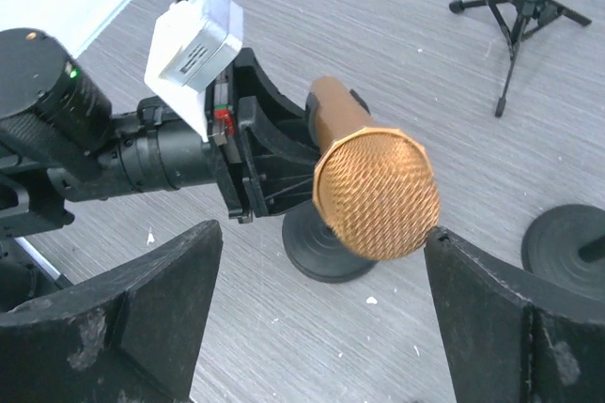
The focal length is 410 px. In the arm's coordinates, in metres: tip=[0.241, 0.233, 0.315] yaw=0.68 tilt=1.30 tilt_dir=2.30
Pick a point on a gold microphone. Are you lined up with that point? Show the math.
Gold microphone: pixel (374, 184)
Where the gripper would land if lowered vertically: (377, 316)
Error right in the picture ≈ 0.021 m
Error up in the picture ≈ 0.014 m
Picture right, in the arm's axes = (cos(yaw), sin(yaw)) = (cos(0.68), sin(0.68)) = (0.778, 0.629)
Picture up, in the arm's axes = (-sin(yaw), cos(yaw)) = (-0.629, 0.778)
Move = error right * picture right + error up * picture up = 0.021 * (0.778, 0.629) + 0.014 * (-0.629, 0.778) = (0.008, 0.024) m
New position = tip + move = (0.241, 0.233) + (0.008, 0.024) = (0.249, 0.257) m
Length of the move = sqrt(0.008^2 + 0.024^2) = 0.025 m
Lined up (within 0.02 m)? 0.025 >= 0.02, so no
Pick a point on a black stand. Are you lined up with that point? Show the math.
Black stand: pixel (318, 255)
Where the gripper would land if lowered vertically: (377, 316)
Error right in the picture ≈ -0.058 m
Error up in the picture ≈ 0.062 m
Picture right, in the arm's axes = (cos(yaw), sin(yaw)) = (cos(0.68), sin(0.68)) = (0.778, 0.629)
Picture up, in the arm's axes = (-sin(yaw), cos(yaw)) = (-0.629, 0.778)
Move = error right * picture right + error up * picture up = -0.058 * (0.778, 0.629) + 0.062 * (-0.629, 0.778) = (-0.084, 0.012) m
New position = tip + move = (0.241, 0.233) + (-0.084, 0.012) = (0.157, 0.245) m
Length of the move = sqrt((-0.084)^2 + 0.012^2) = 0.085 m
Lined up (within 0.02 m)? 0.085 >= 0.02, so no
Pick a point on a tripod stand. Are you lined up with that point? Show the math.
Tripod stand: pixel (532, 1)
Where the gripper would land if lowered vertically: (377, 316)
Error right in the picture ≈ 0.183 m
Error up in the picture ≈ 0.298 m
Picture right, in the arm's axes = (cos(yaw), sin(yaw)) = (cos(0.68), sin(0.68)) = (0.778, 0.629)
Picture up, in the arm's axes = (-sin(yaw), cos(yaw)) = (-0.629, 0.778)
Move = error right * picture right + error up * picture up = 0.183 * (0.778, 0.629) + 0.298 * (-0.629, 0.778) = (-0.045, 0.347) m
New position = tip + move = (0.241, 0.233) + (-0.045, 0.347) = (0.196, 0.580) m
Length of the move = sqrt((-0.045)^2 + 0.347^2) = 0.350 m
Lined up (within 0.02 m)? 0.350 >= 0.02, so no
